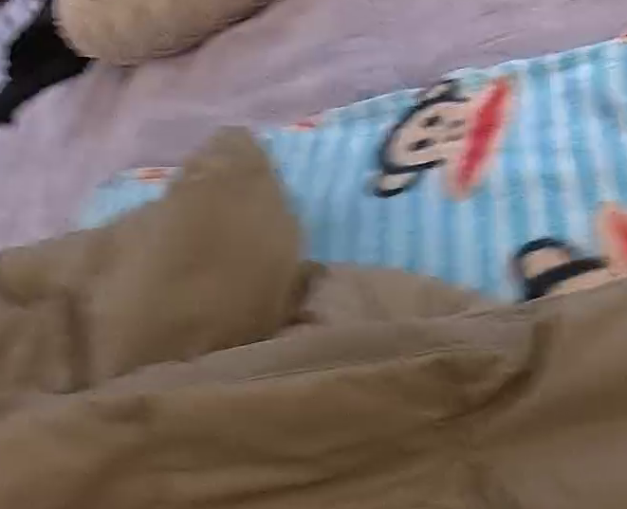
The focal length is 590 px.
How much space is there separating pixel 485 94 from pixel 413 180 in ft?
0.200

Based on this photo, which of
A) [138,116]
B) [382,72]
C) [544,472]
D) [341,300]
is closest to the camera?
[544,472]

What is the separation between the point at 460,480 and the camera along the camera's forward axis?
5.15 inches

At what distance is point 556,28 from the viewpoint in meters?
0.281

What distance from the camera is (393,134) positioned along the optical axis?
29.3 centimetres

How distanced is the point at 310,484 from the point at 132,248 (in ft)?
0.446

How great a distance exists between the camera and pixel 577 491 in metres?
0.115

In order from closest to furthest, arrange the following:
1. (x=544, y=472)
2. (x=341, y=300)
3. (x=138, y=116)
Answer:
(x=544, y=472)
(x=341, y=300)
(x=138, y=116)

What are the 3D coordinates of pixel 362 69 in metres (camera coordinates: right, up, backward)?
(0.028, 0.113, -0.340)

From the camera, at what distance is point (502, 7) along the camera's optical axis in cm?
31.3

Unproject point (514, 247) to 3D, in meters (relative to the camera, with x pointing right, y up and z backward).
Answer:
(0.077, 0.005, -0.219)

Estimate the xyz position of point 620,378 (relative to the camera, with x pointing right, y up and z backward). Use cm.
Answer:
(7.1, -2.5, -12.0)

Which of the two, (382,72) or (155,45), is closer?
(382,72)

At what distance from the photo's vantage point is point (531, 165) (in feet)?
0.773

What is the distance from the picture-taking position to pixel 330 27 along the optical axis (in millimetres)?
389

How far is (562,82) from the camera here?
0.253 metres

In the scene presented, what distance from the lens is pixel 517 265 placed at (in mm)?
214

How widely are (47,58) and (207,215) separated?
65.9 centimetres

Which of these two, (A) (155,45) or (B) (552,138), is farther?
(A) (155,45)

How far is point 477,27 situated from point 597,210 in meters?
0.155

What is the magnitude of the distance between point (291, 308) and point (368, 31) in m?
0.225

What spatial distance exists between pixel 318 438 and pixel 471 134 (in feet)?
0.593

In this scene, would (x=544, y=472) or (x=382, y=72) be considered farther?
(x=382, y=72)
